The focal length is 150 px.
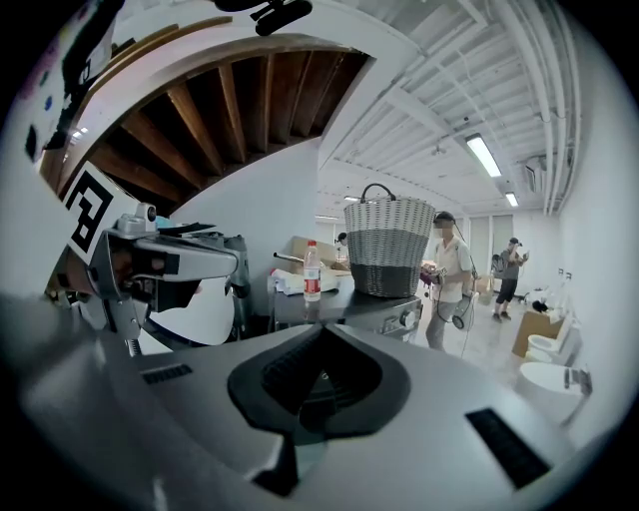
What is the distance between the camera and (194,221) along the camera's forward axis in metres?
1.375

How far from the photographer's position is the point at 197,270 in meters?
0.113

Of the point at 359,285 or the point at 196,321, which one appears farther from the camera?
the point at 359,285

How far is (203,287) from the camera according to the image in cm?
42.9

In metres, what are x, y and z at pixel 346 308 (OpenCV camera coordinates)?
(0.082, 0.194, 0.490)

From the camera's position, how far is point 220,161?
124.3cm

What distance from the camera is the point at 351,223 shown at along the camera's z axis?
0.679 metres

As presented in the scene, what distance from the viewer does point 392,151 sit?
2.114 m

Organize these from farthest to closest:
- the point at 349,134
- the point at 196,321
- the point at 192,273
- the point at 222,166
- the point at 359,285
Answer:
the point at 349,134 → the point at 222,166 → the point at 359,285 → the point at 196,321 → the point at 192,273

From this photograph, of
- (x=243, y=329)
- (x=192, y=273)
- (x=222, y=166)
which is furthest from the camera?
(x=222, y=166)

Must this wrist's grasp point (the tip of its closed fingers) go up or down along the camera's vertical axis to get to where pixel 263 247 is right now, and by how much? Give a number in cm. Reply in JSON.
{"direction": "up", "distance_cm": 11.2}

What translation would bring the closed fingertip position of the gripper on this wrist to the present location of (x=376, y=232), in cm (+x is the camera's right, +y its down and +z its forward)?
(22.6, -13.4, 48.0)

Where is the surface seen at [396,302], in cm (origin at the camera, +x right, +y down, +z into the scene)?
(28.9, 19.9, 53.6)

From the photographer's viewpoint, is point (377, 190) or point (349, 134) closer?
point (349, 134)

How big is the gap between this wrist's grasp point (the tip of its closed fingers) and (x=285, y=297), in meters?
0.499

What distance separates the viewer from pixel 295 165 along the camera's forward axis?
5.758 ft

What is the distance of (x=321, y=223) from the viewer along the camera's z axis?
225.95 inches

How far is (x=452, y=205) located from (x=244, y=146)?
5.693m

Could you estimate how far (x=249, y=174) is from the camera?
1551 mm

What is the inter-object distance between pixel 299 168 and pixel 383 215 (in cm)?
163.7

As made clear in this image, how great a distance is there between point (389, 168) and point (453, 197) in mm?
2470

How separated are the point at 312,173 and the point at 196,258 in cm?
204.7

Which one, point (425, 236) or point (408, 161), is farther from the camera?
point (408, 161)

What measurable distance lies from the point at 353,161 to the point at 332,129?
1.307m

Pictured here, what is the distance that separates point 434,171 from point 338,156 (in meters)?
1.983

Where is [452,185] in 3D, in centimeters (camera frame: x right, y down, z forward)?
(310.2, -159.9, 275.2)

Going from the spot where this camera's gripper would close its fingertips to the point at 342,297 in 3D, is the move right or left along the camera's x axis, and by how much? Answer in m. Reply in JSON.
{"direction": "right", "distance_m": 0.089}
